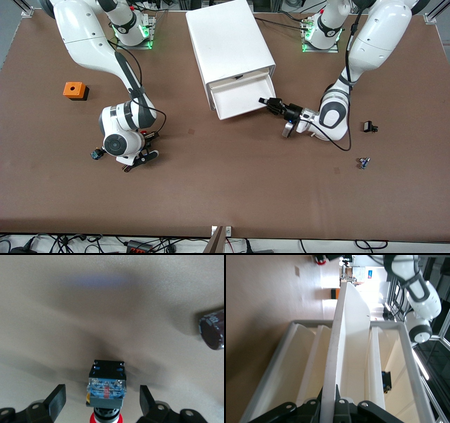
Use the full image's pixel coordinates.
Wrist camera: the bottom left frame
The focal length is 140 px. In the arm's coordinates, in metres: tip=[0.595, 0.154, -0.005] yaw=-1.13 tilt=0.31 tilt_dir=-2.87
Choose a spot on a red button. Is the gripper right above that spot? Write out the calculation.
Red button: at (104, 389)
Where the gripper would land: (103, 388)
Error right in the picture ≈ 0.004 m
Error up in the picture ≈ 0.027 m
Picture right, in the arm's axes = (cos(yaw), sin(yaw)) = (cos(-1.13), sin(-1.13)) = (0.427, -0.904)
Picture up, in the arm's axes = (-sin(yaw), cos(yaw)) = (0.904, 0.427)
Move = error right × picture right + error up × picture up = 0.004 × (0.427, -0.904) + 0.027 × (0.904, 0.427) = (0.026, 0.008) m
New position = tip + move = (0.595, 0.154) + (0.026, 0.008) = (0.621, 0.162) m
Distance to move = √(0.026² + 0.008²) = 0.027 m
Lined up (within 0.02 m)? 0.027 ≥ 0.02, so no
